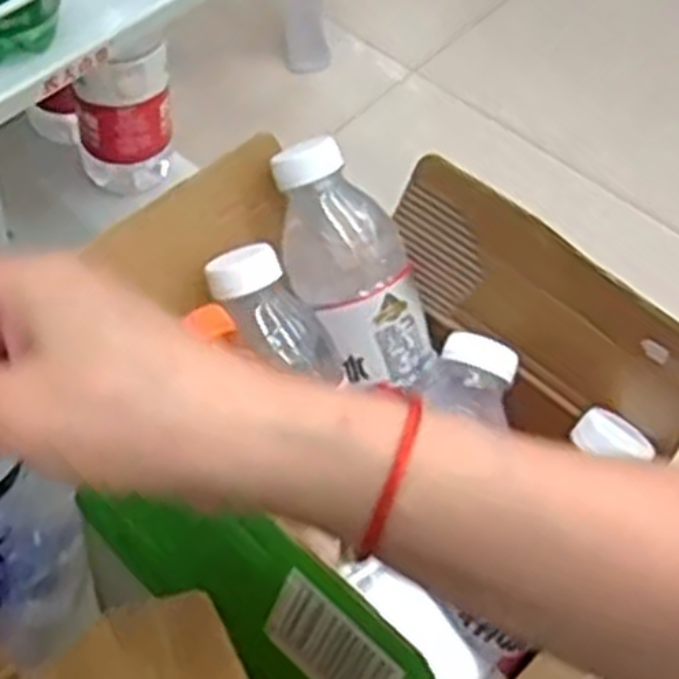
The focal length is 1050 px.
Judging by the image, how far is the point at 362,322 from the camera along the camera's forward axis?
1.939 ft

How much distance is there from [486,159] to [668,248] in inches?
8.88

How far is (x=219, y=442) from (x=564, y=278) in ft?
1.128

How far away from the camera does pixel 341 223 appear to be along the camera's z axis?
1.943ft

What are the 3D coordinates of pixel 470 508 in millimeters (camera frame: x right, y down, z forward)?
(33, 42, 277)

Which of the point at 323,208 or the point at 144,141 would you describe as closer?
the point at 323,208

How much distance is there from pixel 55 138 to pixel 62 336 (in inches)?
29.08

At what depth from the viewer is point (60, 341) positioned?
27.7 centimetres

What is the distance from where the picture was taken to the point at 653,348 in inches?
21.87

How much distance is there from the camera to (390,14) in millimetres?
1475

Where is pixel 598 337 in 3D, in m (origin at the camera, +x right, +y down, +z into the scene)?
(0.138, -0.003, 0.580)

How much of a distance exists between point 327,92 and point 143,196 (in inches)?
16.39

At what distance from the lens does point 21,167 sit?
3.127 feet

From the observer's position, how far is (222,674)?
15.56 inches

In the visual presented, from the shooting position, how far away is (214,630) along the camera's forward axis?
1.312ft

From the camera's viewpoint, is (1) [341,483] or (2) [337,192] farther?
(2) [337,192]

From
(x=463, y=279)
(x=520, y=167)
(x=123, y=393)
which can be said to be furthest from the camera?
(x=520, y=167)

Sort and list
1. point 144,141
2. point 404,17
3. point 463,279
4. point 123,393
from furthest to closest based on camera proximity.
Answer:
point 404,17, point 144,141, point 463,279, point 123,393

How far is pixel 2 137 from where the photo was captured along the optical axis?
0.945 meters

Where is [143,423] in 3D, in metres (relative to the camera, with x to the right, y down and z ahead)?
(-0.050, 0.021, 0.269)

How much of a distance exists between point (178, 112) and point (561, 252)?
2.717 feet

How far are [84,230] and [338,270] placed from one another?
1.460ft

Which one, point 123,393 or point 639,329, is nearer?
point 123,393
